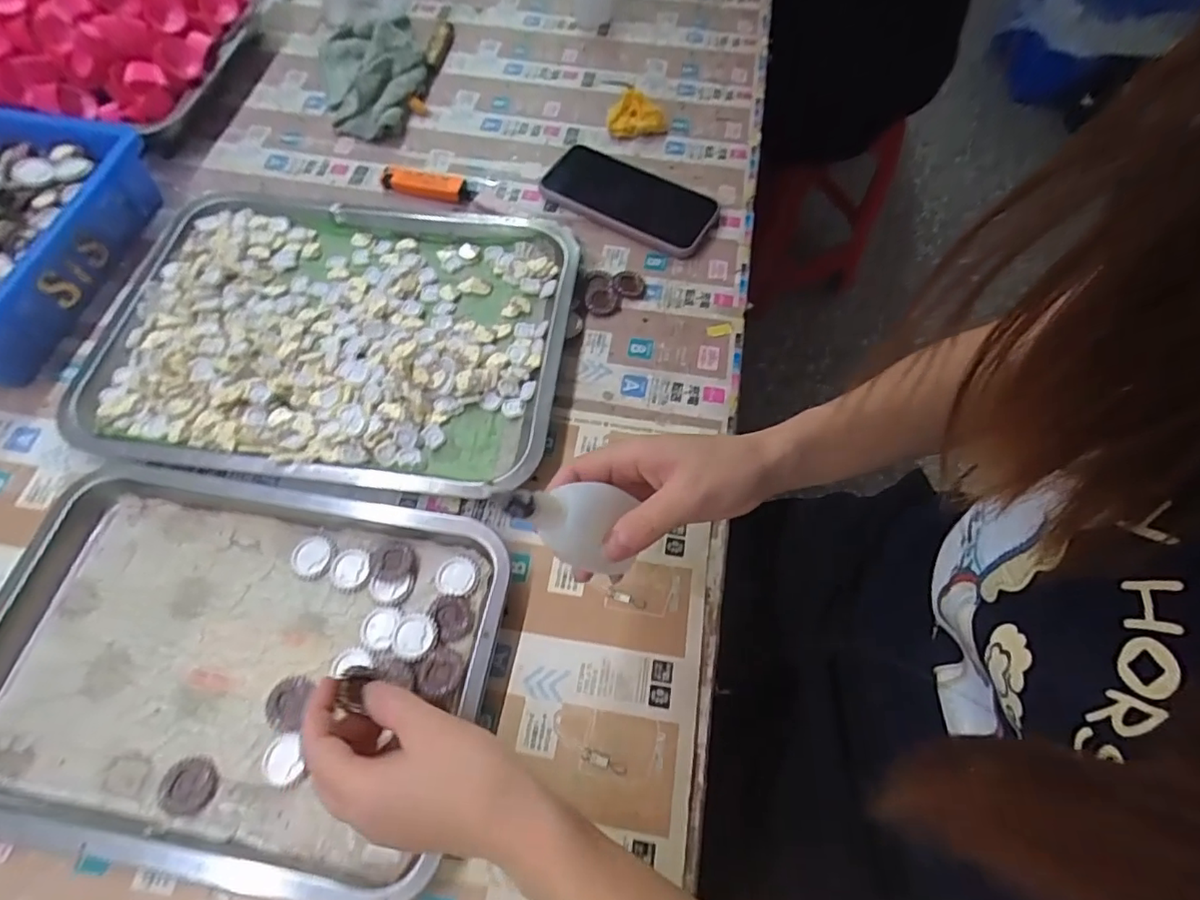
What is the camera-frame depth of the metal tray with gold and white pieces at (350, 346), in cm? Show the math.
Edges: (107, 320), (560, 366)
Physical size across the view ≈ 35.8 cm
Size in the image = √((560 − 107)² + (366 − 320)²) = 455 px
Focal length ≈ 570 px
Distance = focal length × physical size / size in the image = 570 × 35.8 / 455 = 44.8 cm
